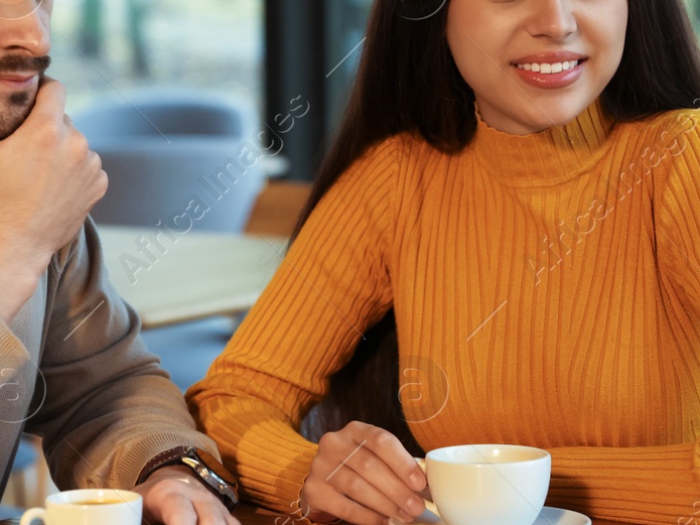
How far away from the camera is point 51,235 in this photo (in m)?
1.39

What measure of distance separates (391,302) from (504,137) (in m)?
0.24

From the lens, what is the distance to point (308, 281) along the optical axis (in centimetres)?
180

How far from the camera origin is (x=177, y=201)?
13.1 feet

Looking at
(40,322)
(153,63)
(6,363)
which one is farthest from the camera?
(153,63)

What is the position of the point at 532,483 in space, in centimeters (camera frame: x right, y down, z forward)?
(15, 19, 133)

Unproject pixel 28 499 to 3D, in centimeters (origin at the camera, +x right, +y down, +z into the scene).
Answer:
(-76, 56, 360)

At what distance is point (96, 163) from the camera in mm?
1468

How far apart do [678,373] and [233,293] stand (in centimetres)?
123

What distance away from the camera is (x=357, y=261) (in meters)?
1.82

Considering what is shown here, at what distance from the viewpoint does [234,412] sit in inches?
66.3

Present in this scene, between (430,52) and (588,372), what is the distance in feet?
1.44

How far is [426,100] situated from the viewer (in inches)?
74.3

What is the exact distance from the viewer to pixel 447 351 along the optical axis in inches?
69.3

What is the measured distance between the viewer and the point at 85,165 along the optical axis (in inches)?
57.4

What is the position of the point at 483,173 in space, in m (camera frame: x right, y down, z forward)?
(0.16, -0.11, 1.83)

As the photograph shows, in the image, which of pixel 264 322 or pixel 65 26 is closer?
pixel 264 322

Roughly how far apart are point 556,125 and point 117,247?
5.32ft

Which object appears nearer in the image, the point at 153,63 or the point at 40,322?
the point at 40,322

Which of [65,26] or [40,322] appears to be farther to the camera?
[65,26]

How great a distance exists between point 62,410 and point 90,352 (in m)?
0.07

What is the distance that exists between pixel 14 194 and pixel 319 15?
3.86 meters

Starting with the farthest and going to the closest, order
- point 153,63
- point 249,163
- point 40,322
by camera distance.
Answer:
point 153,63
point 249,163
point 40,322
